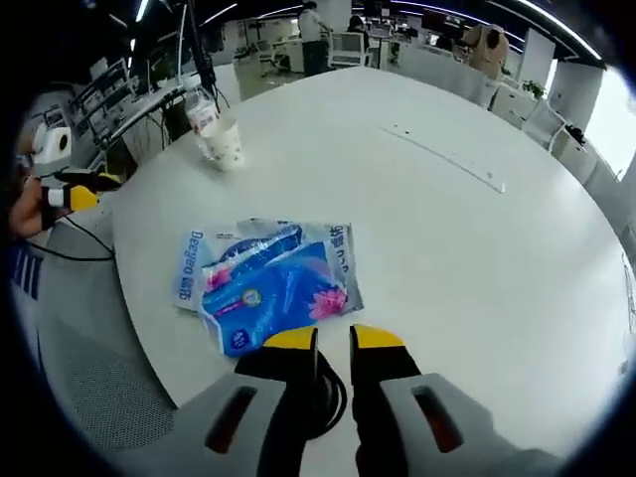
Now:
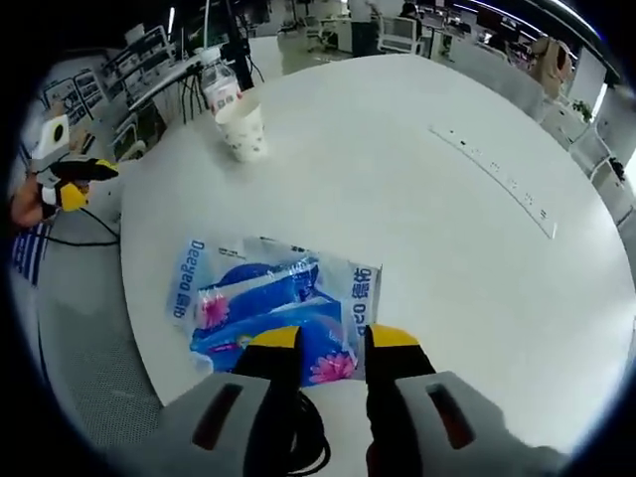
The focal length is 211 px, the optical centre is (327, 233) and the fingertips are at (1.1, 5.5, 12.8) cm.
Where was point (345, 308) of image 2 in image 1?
[327, 246]
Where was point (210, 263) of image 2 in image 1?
[209, 247]
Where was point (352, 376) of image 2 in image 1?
[344, 307]
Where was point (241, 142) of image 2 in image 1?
[224, 153]
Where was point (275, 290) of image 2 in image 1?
[269, 252]
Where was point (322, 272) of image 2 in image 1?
[304, 235]
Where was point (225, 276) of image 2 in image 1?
[224, 253]
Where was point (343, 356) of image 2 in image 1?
[334, 290]
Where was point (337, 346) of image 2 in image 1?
[327, 284]
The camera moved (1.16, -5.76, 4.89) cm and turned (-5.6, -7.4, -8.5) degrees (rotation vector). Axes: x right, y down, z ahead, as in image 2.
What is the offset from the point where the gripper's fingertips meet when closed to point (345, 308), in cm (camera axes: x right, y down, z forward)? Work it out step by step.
Same point in image 1: (327, 246)
Lens distortion: small
Corrected for the turn = (327, 246) rotated by (5.6, 7.4, 8.5) degrees = (354, 227)
Disparity in y = 227 - 308 = -81 px
Pixels from centre = 227 - 233 = -6 px
Depth = (focal length × move down - pixels from centre × move ahead) / disparity = (211 × (-5.76) - (-6) × 4.89) / (-81) = (-1215.36 - (-29.34)) / (-81) = -1186.02 / (-81) = 14.6 cm
Right of the camera ≈ 1.3 cm
Down from the camera ≈ 5.5 cm
Offset = (right, down, depth) - fingertips = (1.3, 5.5, 14.6) - (1.1, 5.5, 12.8) = (0.2, 0.0, 1.8) cm
Would closing now pinch that exact spot? no
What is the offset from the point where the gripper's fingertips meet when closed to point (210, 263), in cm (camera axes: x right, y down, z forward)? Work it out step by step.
Same point in image 1: (209, 247)
Lens distortion: too large to triangulate
Depth ≈ 19.8 cm
Right of the camera ≈ -12.5 cm
Down from the camera ≈ 3.3 cm
Offset = (right, down, depth) - fingertips = (-12.5, 3.3, 19.8) - (1.1, 5.5, 12.8) = (-13.6, -2.2, 7.0) cm
Would closing now pinch that exact spot? no
